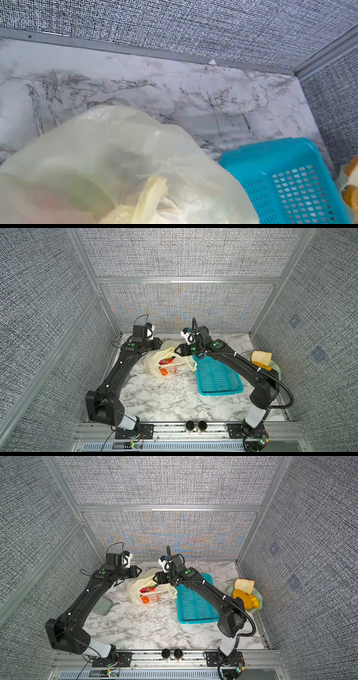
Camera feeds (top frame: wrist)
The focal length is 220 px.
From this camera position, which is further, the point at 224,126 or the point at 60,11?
the point at 224,126

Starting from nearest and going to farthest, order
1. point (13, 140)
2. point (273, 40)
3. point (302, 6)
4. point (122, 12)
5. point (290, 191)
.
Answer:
point (13, 140) < point (122, 12) < point (290, 191) < point (302, 6) < point (273, 40)

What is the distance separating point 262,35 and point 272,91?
15.0cm

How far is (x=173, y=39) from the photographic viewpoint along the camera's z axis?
544 millimetres

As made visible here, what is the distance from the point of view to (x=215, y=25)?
562 mm

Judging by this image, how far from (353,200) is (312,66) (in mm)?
401

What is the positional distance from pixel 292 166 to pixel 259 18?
0.322m

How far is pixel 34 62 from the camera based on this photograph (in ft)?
1.137

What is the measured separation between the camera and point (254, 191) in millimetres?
498

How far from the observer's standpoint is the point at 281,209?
0.514 m

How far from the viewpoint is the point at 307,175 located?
49.1 cm

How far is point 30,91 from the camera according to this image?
324mm

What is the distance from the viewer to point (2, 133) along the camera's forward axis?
27.6 cm

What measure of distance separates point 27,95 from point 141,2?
261 millimetres

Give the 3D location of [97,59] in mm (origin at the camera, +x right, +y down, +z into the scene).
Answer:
(-157, -94, 421)

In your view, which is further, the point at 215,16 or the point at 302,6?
the point at 302,6

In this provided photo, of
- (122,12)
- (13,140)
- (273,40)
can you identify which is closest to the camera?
(13,140)

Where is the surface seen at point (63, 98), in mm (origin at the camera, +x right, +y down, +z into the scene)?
(-195, -23, 350)

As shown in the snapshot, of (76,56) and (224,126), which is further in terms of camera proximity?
(224,126)

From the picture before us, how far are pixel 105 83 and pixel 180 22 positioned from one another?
0.213 meters

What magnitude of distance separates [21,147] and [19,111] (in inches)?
2.15

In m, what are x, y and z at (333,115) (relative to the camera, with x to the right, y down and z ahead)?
(0.444, 0.019, 0.775)

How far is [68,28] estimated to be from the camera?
414mm
